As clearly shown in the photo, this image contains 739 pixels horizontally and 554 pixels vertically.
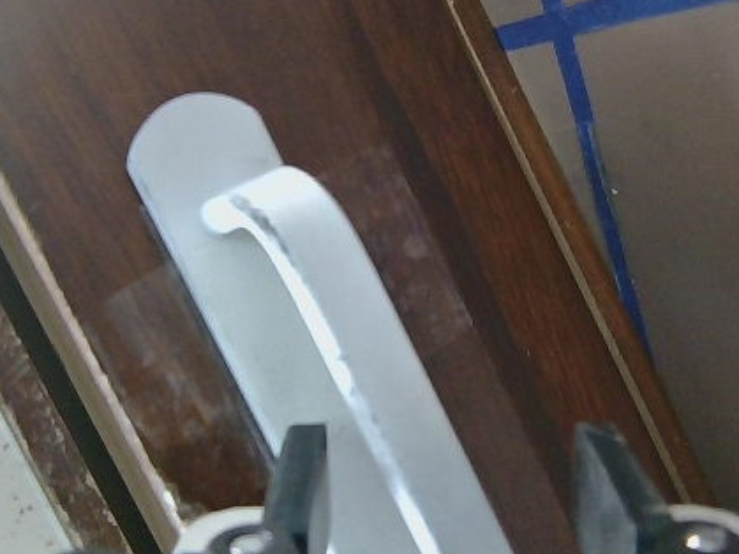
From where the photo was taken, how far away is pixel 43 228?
0.159 m

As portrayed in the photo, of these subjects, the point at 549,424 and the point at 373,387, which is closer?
the point at 373,387

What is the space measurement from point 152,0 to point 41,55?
0.077 ft

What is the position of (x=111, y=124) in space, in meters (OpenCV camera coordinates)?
(-0.051, -0.030, 0.164)

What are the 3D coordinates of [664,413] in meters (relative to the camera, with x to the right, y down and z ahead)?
(0.113, 0.052, 0.314)

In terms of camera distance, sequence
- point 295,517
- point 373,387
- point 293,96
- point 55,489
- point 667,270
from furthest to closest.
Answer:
point 667,270
point 55,489
point 293,96
point 373,387
point 295,517

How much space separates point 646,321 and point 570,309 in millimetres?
30

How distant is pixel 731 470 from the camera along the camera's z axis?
30.9 centimetres

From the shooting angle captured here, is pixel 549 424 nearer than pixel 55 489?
No

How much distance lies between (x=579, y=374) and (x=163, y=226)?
0.610 feet

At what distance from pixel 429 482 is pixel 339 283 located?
0.040 metres

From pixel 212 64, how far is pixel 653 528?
0.393ft

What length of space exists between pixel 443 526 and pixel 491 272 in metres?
0.150

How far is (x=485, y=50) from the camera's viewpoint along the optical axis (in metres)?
0.301

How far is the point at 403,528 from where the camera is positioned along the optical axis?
173 mm

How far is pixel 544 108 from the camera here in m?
0.300

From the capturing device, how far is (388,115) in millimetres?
283

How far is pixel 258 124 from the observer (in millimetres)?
171

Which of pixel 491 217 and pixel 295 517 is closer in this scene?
pixel 295 517

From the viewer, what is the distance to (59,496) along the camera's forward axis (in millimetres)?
227

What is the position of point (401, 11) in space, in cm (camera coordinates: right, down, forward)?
(1.1, -9.4, 29.0)

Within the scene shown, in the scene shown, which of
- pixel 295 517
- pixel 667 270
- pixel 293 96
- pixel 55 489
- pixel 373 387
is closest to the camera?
pixel 295 517

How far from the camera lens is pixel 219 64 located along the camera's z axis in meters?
0.171
